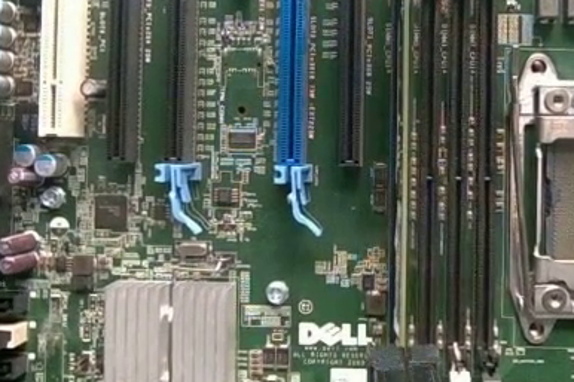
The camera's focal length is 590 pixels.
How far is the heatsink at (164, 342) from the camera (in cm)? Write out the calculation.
Real span ≈ 4.5 cm
Edge pixels: (105, 341), (236, 344)
Apparent span = sqrt((236 - 105)^2 + (344 - 341)^2) = 131 px
Distance = focal length * real span / apparent span = 590 * 4.5 / 131 = 20.3 cm
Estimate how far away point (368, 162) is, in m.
0.213
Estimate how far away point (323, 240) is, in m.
0.212
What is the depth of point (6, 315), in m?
0.207
